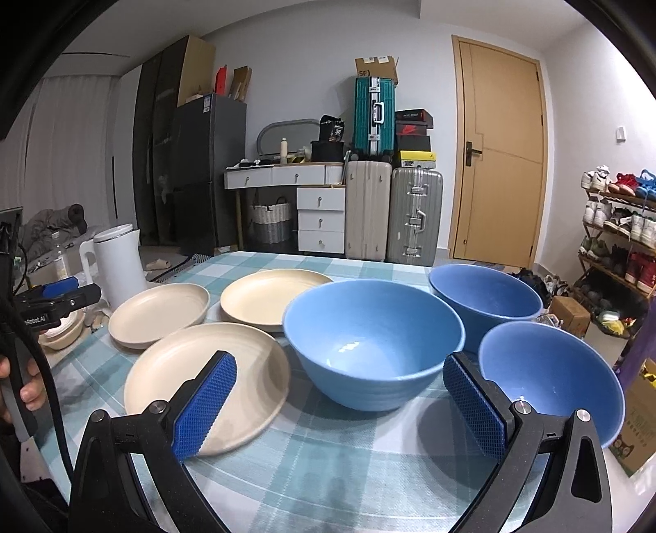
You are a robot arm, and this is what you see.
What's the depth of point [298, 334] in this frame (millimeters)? I'd say 235 mm.
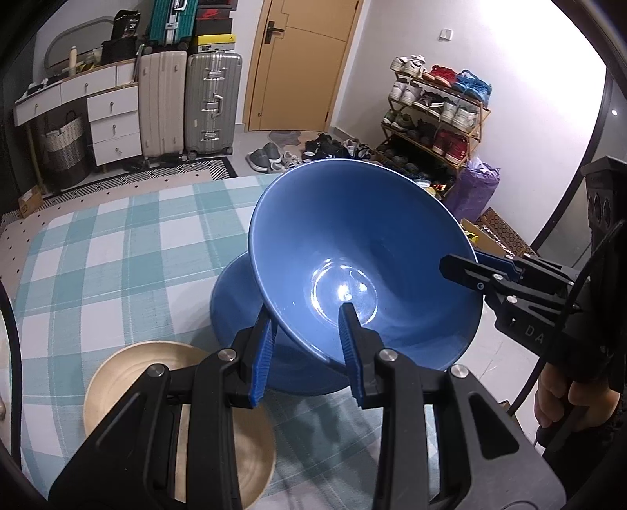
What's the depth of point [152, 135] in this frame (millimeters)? I'd say 1160 mm.
